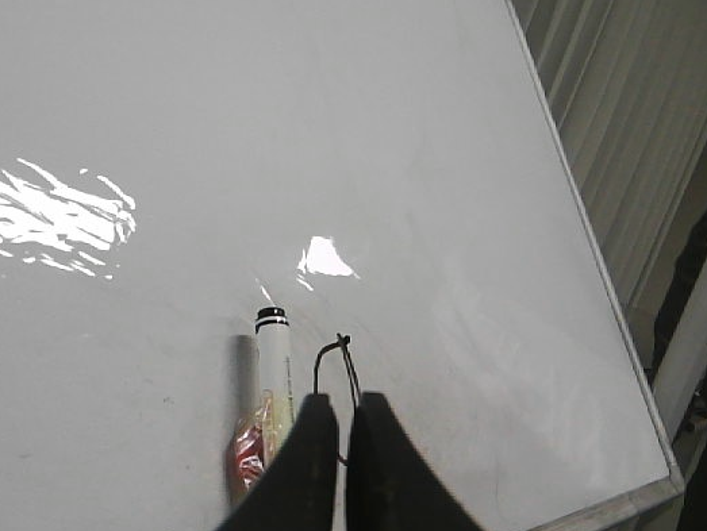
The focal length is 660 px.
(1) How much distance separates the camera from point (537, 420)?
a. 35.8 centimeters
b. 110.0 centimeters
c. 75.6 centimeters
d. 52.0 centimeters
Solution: d.
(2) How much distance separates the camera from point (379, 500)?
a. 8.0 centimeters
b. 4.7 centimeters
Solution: a.
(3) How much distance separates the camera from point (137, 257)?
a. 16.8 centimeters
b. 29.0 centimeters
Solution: b.
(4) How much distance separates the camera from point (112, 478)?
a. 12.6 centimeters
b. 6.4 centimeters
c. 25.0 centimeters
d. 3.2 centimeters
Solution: c.
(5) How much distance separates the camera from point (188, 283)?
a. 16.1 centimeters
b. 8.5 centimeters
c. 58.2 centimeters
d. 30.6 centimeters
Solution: d.
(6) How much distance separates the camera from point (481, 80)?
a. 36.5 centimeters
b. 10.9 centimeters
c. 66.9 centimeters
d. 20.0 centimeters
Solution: c.
